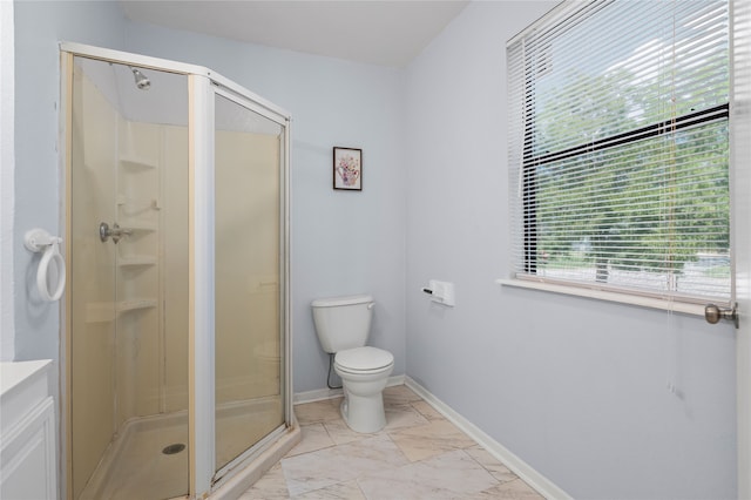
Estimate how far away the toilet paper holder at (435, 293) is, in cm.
240.5
